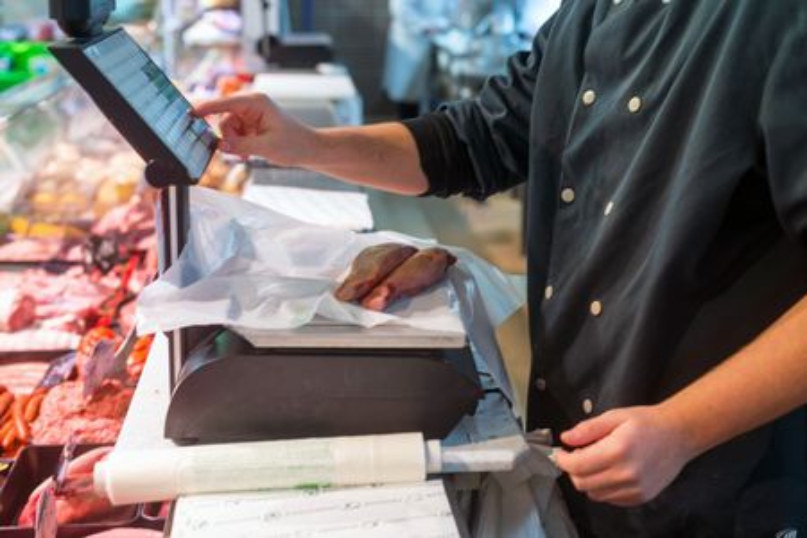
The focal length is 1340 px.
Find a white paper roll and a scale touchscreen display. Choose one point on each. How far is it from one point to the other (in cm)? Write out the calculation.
White paper roll: pixel (262, 467), depth ≈ 164.5 cm
Scale touchscreen display: pixel (155, 99), depth ≈ 166.4 cm
Offset in the image plane ≈ 47.2 cm
Depth offset = 166.4 - 164.5 = 1.9 cm
Distance = √(offset in the image plane² + depth offset²) = √(47.2² + 1.9²) = 47.2 cm
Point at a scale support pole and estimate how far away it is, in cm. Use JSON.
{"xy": [169, 257], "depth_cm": 175.9}
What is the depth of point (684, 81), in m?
1.736
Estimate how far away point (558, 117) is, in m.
1.995
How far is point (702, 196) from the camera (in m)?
1.688
